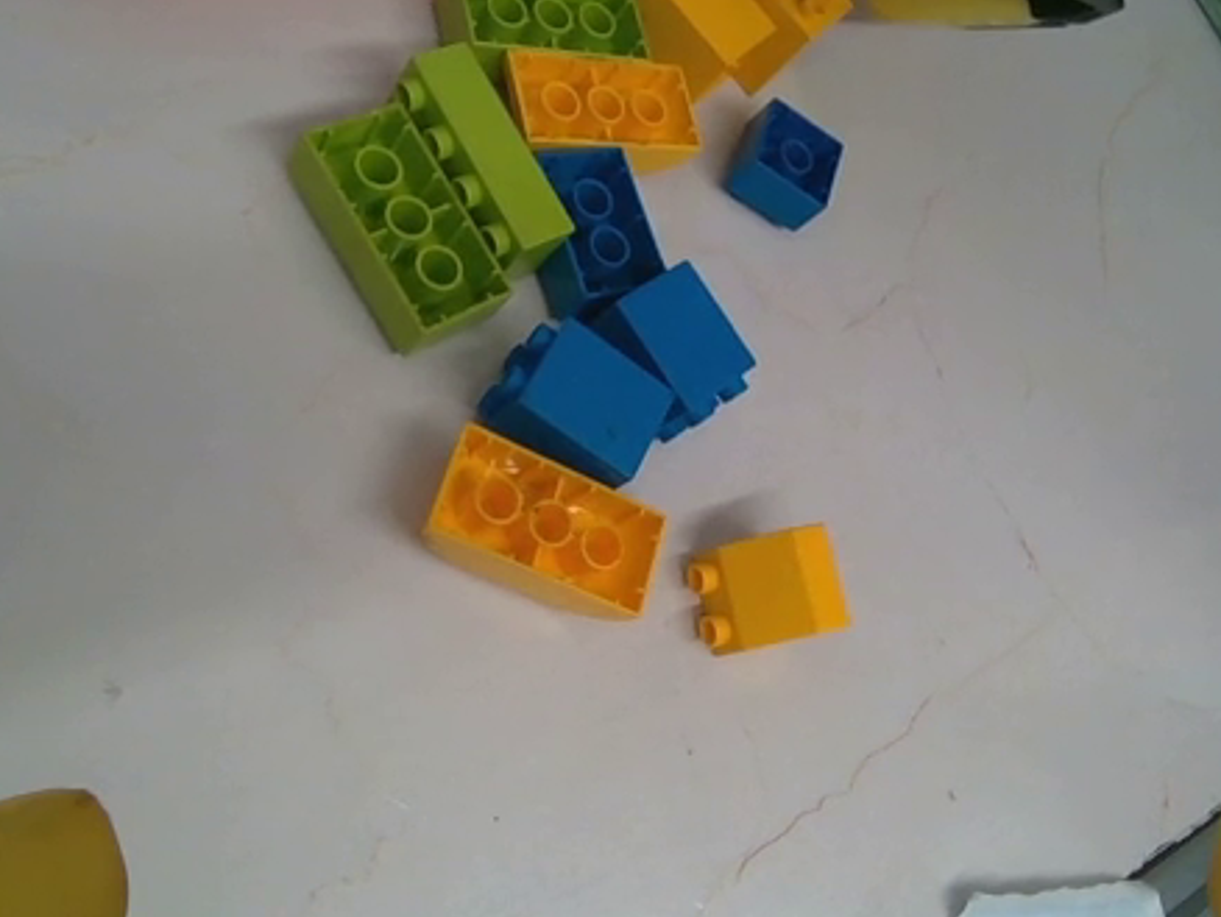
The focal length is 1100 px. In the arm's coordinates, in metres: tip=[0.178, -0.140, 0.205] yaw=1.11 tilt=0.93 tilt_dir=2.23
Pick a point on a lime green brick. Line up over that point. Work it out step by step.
Lime green brick: at (380, 199)
Where the gripper would land: (244, 849)
Gap right in the picture ≈ 0.015 m
Gap up in the picture ≈ 0.168 m
Picture right, in the arm's axes = (cos(yaw), sin(yaw)) = (cos(1.11), sin(1.11)) = (0.445, 0.896)
Picture up, in the arm's axes = (-sin(yaw), cos(yaw)) = (-0.896, 0.445)
Move = gap right · picture right + gap up · picture up = 0.015 · (0.445, 0.896) + 0.168 · (-0.896, 0.445) = (-0.144, 0.088) m
Goal = tip + move = (0.178, -0.140) + (-0.144, 0.088) = (0.034, -0.052) m
Distance to move = √((-0.144)² + 0.088²) = 0.169 m
Lined up already (within 0.02 m)? 0.169 ≥ 0.02, so no
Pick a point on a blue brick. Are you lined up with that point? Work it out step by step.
Blue brick: at (673, 327)
Where the gripper would land: (244, 849)
Gap right in the picture ≈ 0.098 m
Gap up in the picture ≈ 0.141 m
Picture right, in the arm's axes = (cos(yaw), sin(yaw)) = (cos(1.11), sin(1.11)) = (0.445, 0.896)
Picture up, in the arm's axes = (-sin(yaw), cos(yaw)) = (-0.896, 0.445)
Move = gap right · picture right + gap up · picture up = 0.098 · (0.445, 0.896) + 0.141 · (-0.896, 0.445) = (-0.083, 0.151) m
Goal = tip + move = (0.178, -0.140) + (-0.083, 0.151) = (0.095, 0.011) m
Distance to move = √((-0.083)² + 0.151²) = 0.172 m
Lined up (within 0.02 m)? 0.172 ≥ 0.02, so no
